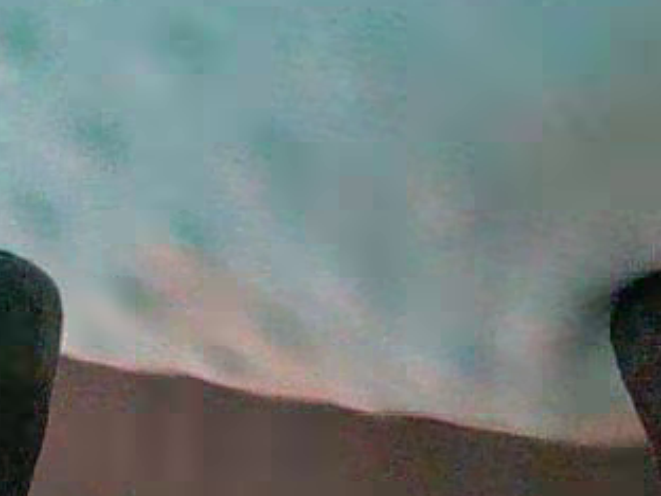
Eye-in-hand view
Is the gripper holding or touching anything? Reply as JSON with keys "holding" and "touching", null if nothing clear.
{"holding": null, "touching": null}
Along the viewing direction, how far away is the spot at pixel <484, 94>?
Looks like 9.5 centimeters.
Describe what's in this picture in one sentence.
A blurry close-up of a pale blue-green surface with pinkish patches above a brownish area, with a dark gripper finger at each side edge.
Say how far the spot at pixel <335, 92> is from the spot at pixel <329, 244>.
Best guess: 2.0 centimeters.
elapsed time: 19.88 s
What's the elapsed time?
The elapsed time is 19.88 s.
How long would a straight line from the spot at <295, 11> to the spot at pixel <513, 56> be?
It comes to 2.6 centimeters.
